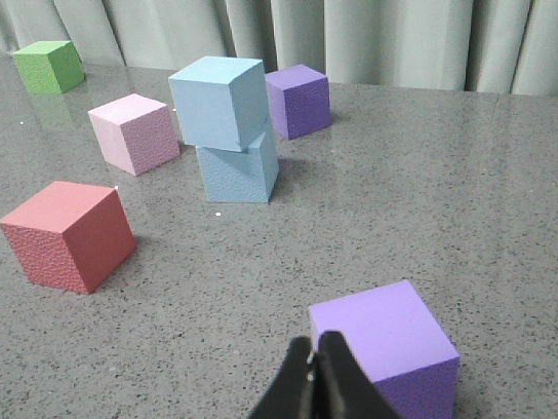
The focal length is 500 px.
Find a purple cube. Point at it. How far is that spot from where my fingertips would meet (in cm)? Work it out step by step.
Where the fingertips would meet: at (325, 373), depth ~ 11.7 cm
Purple cube: at (385, 350), depth ~ 25.3 cm
Forward = object depth - fingertip depth = 25.3 - 11.7 = 13.6 cm
Right of the fingertips ~ 3.3 cm
Down from the fingertips ~ 2.6 cm
Straight-line distance = sqrt(forward**2 + right**2 + down**2) = sqrt(13.6**2 + 3.3**2 + 2.6**2) = 14.2 cm
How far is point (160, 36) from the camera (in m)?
0.81
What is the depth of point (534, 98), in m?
0.63
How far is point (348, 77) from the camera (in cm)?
72.5
